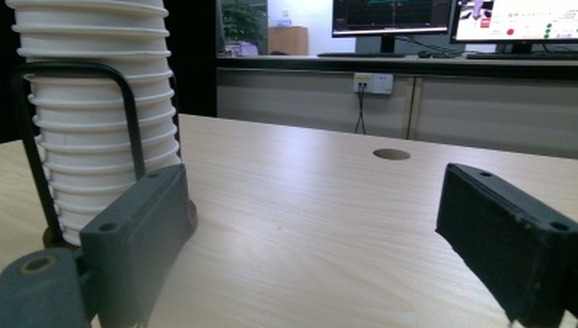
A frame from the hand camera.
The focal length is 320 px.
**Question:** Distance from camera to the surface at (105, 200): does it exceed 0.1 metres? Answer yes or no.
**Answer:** Yes.

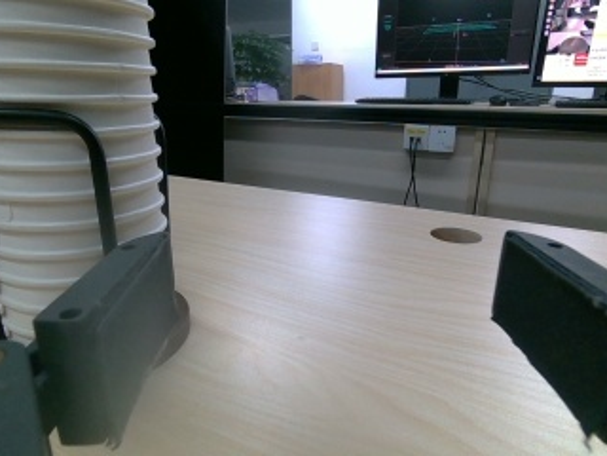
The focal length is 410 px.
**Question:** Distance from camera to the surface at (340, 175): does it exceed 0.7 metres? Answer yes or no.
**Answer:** Yes.

